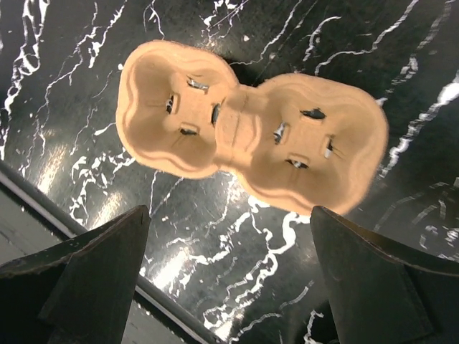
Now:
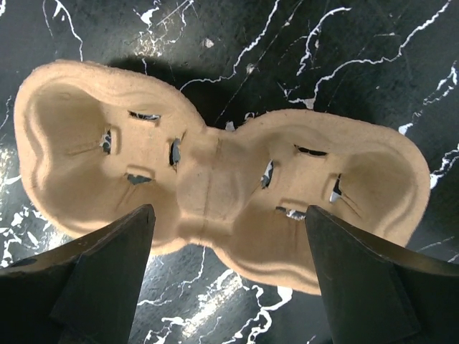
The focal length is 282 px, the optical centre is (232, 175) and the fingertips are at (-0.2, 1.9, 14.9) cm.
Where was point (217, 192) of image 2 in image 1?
[242, 129]
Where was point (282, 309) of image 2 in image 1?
[287, 253]
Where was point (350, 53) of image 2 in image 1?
[340, 46]
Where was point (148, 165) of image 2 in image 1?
[196, 122]
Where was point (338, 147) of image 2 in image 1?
[324, 100]
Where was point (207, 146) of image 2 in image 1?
[238, 98]
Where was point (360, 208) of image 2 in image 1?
[343, 153]
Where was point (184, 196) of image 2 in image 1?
[220, 132]
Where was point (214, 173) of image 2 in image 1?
[242, 115]
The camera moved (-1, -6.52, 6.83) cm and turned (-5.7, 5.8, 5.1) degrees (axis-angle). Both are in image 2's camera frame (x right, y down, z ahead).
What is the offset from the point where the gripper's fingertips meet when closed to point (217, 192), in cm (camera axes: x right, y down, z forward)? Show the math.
In image 1: (242, 129)
Lens distortion: small
Without the rotation = (242, 129) rotated by (5.7, -5.8, -5.1) degrees = (208, 100)
Disparity in y = 100 - 192 = -92 px
Pixels from centre = 100 - 175 = -75 px
Depth = (focal length * move down - pixels from centre * move ahead) / disparity = (282 * (-6.52) - (-75) * 6.83) / (-92) = (-1838.64 - (-512.25)) / (-92) = -1326.39 / (-92) = 14.4 cm
Right of the camera = (x - centre x) * depth / focal length = (217 - 232) * 14.4 / 282 = -0.8 cm
Down from the camera = (y - centre y) * depth / focal length = (192 - 175) * 14.4 / 282 = 0.9 cm
From the fingertips = (right, down, depth) - fingertips = (-0.8, 0.9, 14.4) - (-0.2, 1.9, 14.9) = (-0.6, -1.0, -0.5) cm
Between the fingers? maybe
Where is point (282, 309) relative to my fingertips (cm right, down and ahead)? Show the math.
In image 1: (287, 253)
Lens distortion: small
Without the rotation = (287, 253) rotated by (5.7, -5.8, -5.1) degrees = (262, 219)
Disparity in y = 219 - 309 = -90 px
Pixels from centre = 219 - 175 = 44 px
Depth = (focal length * move down - pixels from centre * move ahead) / disparity = (282 * (-6.52) - 44 * 6.83) / (-90) = (-1838.64 - 300.52) / (-90) = -2139.16 / (-90) = 23.8 cm
Right of the camera = (x - centre x) * depth / focal length = (282 - 232) * 23.8 / 282 = 4.2 cm
Down from the camera = (y - centre y) * depth / focal length = (309 - 175) * 23.8 / 282 = 11.3 cm
From the fingertips = (right, down, depth) - fingertips = (4.2, 11.3, 23.8) - (-0.2, 1.9, 14.9) = (4.4, 9.4, 8.9) cm
Between the fingers? no
